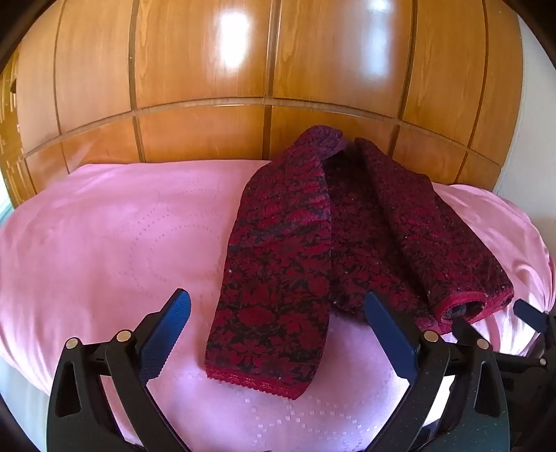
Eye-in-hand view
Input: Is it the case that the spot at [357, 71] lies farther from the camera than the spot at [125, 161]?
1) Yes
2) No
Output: 2) No
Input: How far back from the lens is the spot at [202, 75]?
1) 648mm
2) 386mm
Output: 2) 386mm
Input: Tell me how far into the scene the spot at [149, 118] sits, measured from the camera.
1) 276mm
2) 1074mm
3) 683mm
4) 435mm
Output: 4) 435mm
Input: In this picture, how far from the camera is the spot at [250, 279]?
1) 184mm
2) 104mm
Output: 1) 184mm
